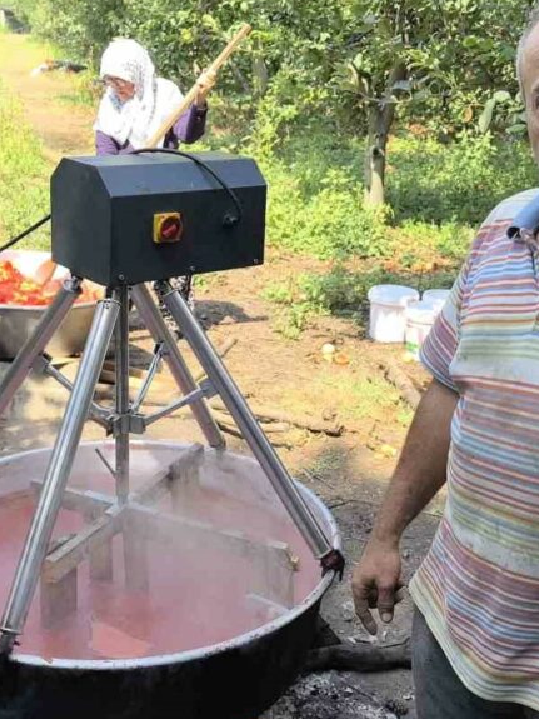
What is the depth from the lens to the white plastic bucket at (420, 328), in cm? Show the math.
Edge pixels: (433, 300), (409, 349)
Actual size across the line of sight ≈ 34.8 cm
Size in pixels = √((433 - 409)² + (349 - 300)²) = 55 px
Focal length ≈ 920 px
Depth = focal length × actual size / size in pixels = 920 × 34.8 / 55 = 582.1 cm
